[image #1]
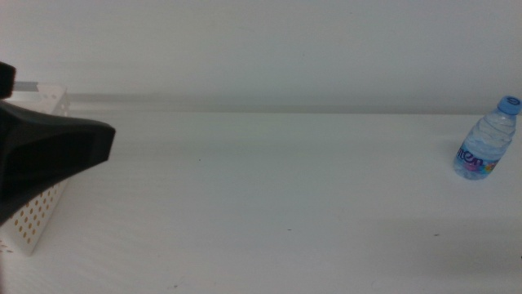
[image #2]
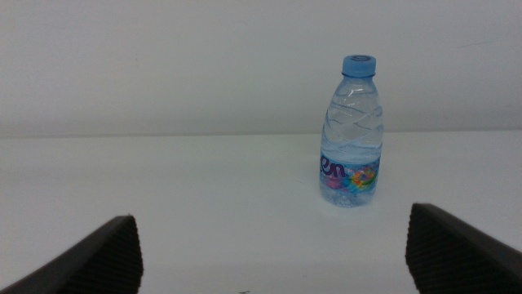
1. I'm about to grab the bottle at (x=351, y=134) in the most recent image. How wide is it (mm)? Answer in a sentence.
A grasp on the bottle at (x=351, y=134) in the most recent image requires a jaw opening of about 61 millimeters.
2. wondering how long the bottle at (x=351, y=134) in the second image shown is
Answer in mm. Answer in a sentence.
At full length, the bottle at (x=351, y=134) in the second image shown measures close to 163 millimeters.
